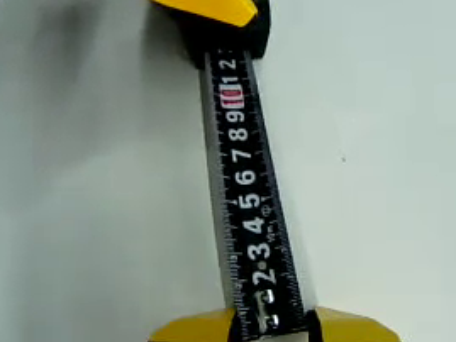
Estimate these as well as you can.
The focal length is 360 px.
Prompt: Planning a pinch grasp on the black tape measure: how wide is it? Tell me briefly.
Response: 2.3 cm wide.

